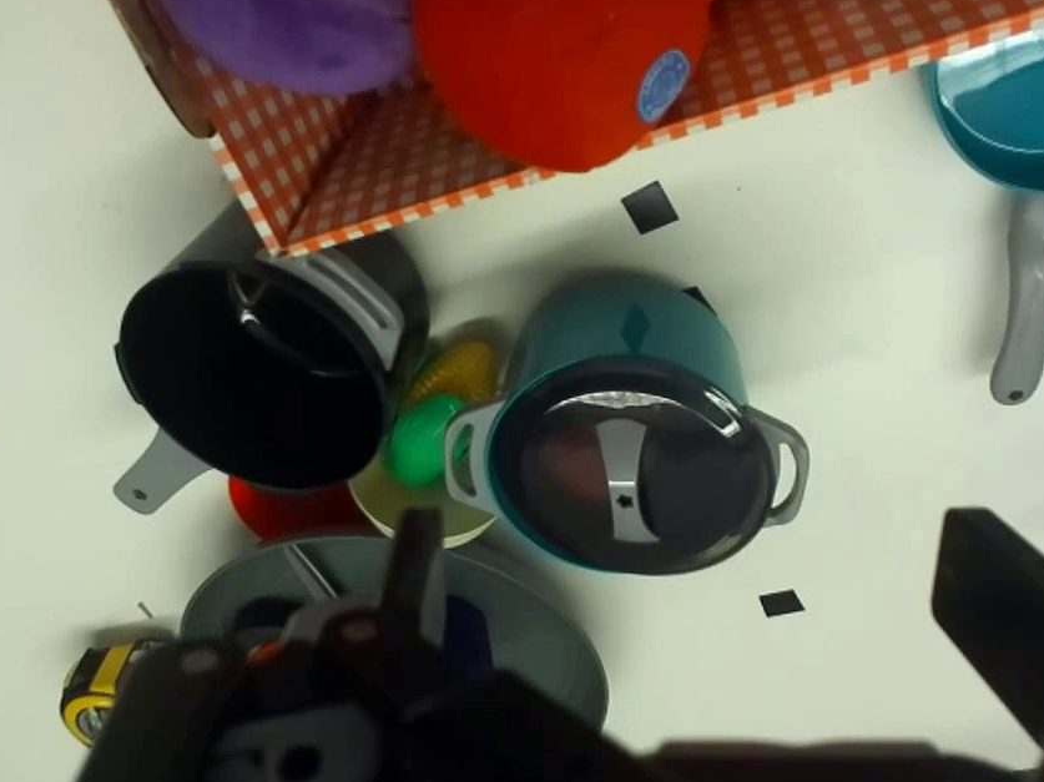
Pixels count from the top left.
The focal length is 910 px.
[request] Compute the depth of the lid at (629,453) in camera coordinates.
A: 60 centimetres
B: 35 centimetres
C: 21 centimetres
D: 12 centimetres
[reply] B
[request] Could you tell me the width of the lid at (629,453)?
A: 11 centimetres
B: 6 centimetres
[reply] A
